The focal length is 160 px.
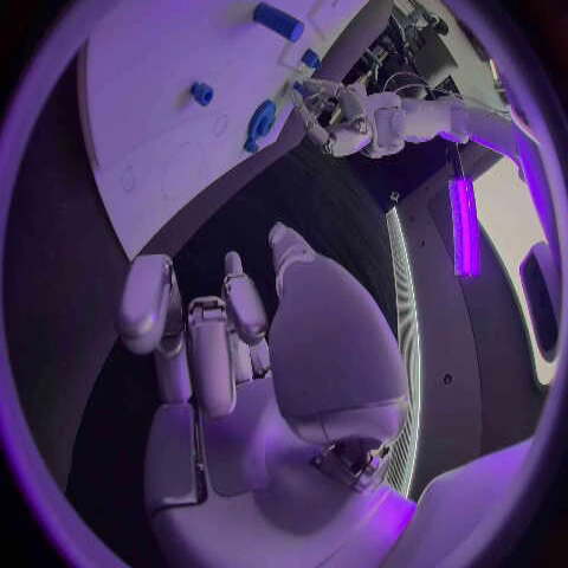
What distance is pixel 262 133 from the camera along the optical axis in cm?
21.8

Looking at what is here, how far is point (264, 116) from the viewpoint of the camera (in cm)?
19.8

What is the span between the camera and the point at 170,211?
16.7 cm

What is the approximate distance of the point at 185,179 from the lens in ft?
0.514

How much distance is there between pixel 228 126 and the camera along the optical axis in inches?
6.28

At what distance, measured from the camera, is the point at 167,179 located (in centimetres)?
12.8

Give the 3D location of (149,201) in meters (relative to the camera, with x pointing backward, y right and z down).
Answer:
(-0.121, -0.132, -0.066)

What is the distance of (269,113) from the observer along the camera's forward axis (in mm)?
196

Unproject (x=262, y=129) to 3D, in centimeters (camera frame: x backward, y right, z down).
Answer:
(-21.3, -2.9, -20.1)

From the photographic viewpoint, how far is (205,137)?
0.139m

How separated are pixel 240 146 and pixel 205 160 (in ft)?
0.285

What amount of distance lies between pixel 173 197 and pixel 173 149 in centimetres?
5.7

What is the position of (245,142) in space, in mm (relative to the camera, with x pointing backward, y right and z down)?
(-229, -59, -193)

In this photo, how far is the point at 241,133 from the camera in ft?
0.654
